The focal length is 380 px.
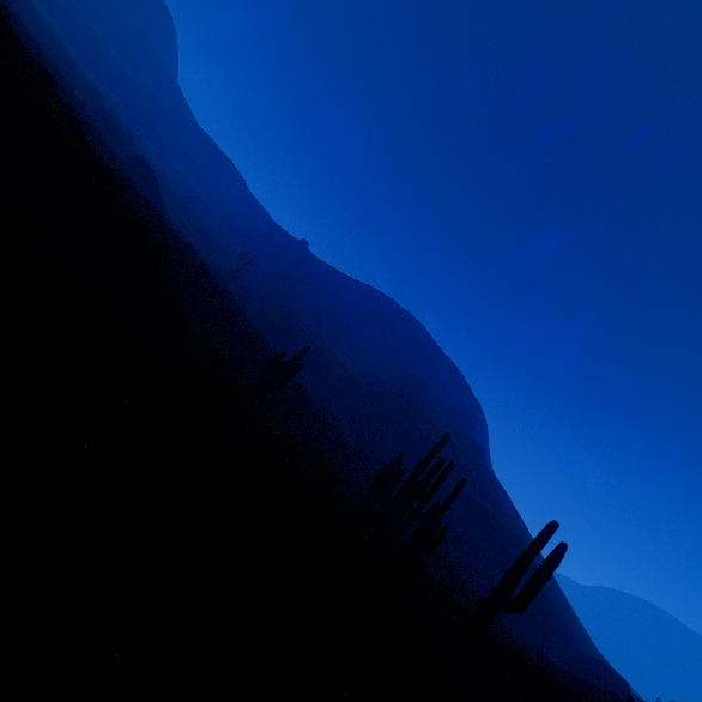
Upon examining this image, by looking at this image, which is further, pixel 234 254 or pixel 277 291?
pixel 234 254

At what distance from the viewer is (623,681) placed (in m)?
35.0

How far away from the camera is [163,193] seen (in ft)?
203

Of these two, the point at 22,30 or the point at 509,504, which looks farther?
the point at 509,504

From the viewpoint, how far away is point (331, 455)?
1154 inches

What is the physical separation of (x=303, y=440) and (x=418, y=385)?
152 feet

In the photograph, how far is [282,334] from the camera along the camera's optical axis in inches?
2183

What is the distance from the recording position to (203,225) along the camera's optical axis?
229 feet

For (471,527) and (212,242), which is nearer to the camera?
(471,527)

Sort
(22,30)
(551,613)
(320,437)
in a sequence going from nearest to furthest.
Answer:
1. (320,437)
2. (22,30)
3. (551,613)

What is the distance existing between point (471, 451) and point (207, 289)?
168 ft

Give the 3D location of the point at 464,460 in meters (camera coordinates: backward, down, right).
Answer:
(-57.66, 16.60, 17.05)

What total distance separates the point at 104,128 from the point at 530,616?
7525 cm

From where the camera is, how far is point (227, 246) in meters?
74.5

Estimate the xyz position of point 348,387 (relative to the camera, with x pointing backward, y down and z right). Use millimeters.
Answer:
(-57798, 5530, -527)

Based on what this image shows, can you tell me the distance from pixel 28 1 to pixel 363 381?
72802 millimetres

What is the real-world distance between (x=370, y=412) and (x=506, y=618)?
27.6m

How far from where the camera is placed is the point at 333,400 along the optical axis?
51.2 metres

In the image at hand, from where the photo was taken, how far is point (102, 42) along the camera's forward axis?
3153 inches

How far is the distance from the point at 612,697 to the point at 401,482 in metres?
28.3

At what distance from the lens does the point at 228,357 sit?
81.2 feet

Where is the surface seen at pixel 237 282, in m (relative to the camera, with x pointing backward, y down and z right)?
(-64.25, -11.48, -18.97)

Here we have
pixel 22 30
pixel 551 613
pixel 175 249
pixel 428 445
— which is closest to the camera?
pixel 175 249
